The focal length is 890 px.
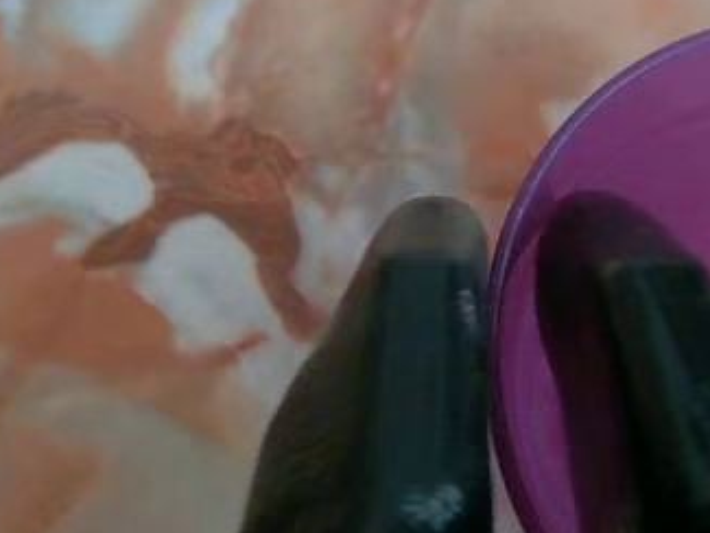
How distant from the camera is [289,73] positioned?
0.20 metres

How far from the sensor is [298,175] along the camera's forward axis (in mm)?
189

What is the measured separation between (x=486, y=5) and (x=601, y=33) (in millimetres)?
26

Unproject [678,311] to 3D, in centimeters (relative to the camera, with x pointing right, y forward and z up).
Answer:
(2.5, 6.9, -0.4)

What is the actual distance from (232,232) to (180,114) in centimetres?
3.0

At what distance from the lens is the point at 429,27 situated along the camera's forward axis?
194 millimetres

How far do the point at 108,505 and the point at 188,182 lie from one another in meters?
0.07

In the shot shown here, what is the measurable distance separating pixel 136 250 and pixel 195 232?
0.49 inches

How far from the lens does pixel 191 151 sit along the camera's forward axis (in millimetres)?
194

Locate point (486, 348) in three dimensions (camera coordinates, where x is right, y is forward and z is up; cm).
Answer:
(1.0, 7.0, -0.6)

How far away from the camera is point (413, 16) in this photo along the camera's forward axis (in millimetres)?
195

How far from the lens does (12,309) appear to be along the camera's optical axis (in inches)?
7.48

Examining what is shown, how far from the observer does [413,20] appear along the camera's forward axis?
19.5 cm

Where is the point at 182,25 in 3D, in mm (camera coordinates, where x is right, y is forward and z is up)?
(-39, 202, 55)

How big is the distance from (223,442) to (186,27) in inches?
3.60

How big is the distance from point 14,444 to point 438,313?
137 mm

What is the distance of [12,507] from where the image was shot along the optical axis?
180mm

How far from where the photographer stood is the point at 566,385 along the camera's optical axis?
8.5cm
